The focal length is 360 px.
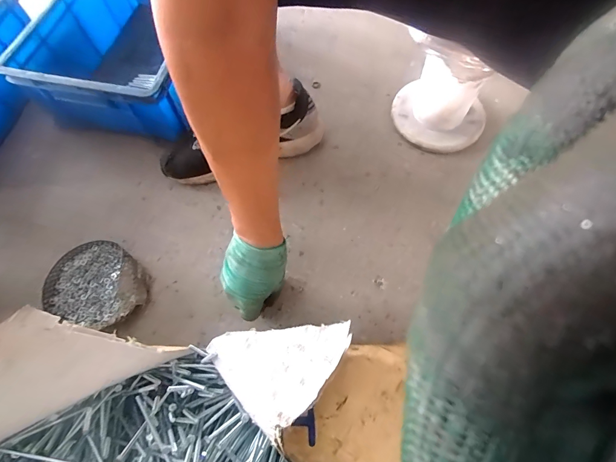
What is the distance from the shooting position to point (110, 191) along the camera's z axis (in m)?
0.66

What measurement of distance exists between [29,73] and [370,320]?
0.69 m

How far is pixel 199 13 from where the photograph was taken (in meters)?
0.25

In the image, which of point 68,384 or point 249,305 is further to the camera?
point 249,305

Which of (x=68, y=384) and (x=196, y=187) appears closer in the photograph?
(x=68, y=384)

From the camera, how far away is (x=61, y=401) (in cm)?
35.8

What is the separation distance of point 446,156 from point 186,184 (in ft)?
1.56

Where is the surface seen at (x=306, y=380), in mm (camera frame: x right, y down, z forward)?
(-1, 152, 362)

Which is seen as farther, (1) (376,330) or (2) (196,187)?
(2) (196,187)

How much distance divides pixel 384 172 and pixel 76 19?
681 mm

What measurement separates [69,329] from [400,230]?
473 mm

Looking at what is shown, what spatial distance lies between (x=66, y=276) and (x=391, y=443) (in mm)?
529

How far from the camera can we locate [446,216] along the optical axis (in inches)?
23.70

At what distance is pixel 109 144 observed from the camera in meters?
0.71

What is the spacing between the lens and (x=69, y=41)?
70.2cm

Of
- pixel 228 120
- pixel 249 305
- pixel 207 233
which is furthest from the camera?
pixel 207 233

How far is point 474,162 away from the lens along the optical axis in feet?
2.11

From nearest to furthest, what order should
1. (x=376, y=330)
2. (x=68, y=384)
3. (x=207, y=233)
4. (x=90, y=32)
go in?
1. (x=68, y=384)
2. (x=376, y=330)
3. (x=207, y=233)
4. (x=90, y=32)

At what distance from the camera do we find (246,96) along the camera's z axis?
0.31 metres

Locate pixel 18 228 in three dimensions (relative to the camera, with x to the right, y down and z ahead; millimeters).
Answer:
(-534, -4, 658)

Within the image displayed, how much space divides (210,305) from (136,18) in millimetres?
690

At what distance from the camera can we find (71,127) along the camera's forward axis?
27.60 inches

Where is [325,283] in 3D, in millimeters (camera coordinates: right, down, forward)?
(28, 84, 566)
